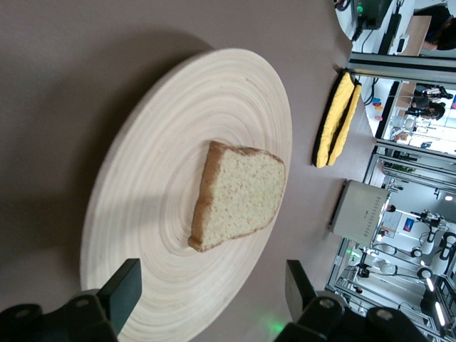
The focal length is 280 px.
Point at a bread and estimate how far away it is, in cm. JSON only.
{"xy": [243, 182], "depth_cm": 31.4}
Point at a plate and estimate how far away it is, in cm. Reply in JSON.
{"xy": [224, 96], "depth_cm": 25.6}
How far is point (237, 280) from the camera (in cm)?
39.1
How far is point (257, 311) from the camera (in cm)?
65.8
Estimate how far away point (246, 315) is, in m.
0.591
